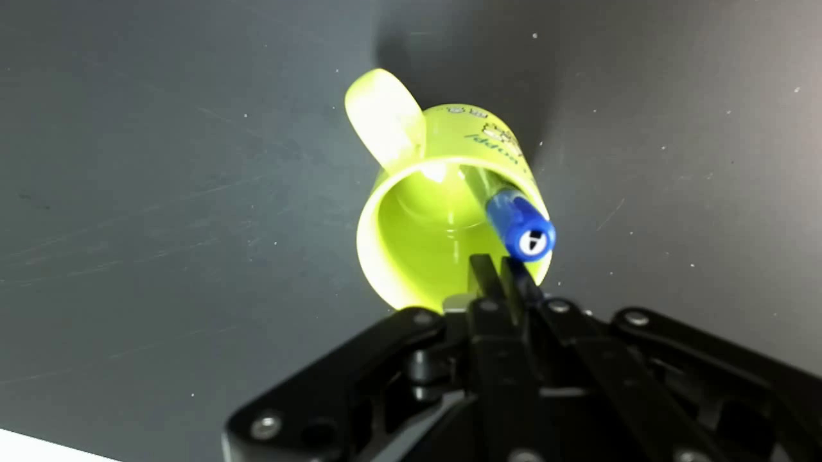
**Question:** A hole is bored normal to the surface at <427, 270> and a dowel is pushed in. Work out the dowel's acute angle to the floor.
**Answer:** 1 deg

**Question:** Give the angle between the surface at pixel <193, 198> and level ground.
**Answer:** 0 deg

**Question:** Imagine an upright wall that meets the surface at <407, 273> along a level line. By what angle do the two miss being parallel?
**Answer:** 2 deg

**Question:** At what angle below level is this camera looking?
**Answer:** 61 deg

